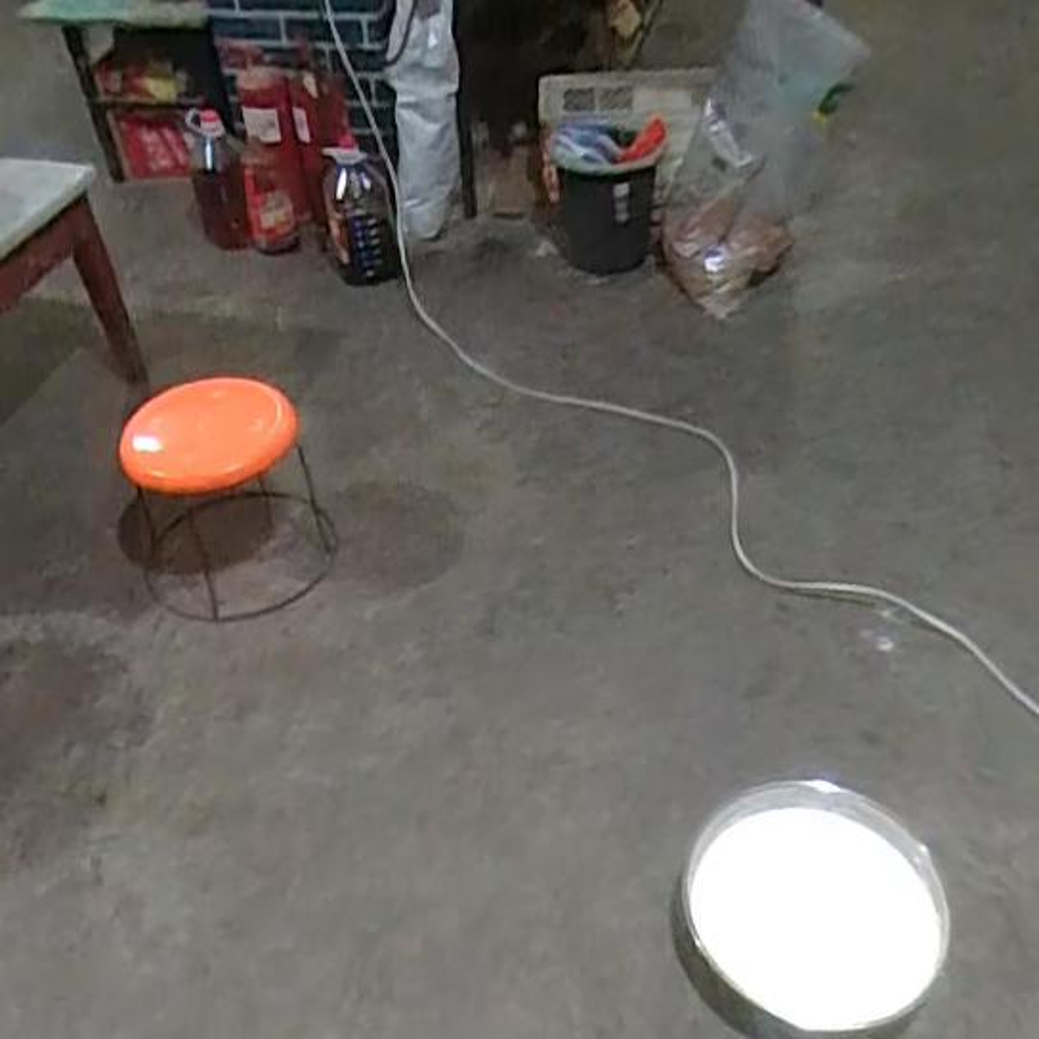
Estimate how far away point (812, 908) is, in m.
1.295
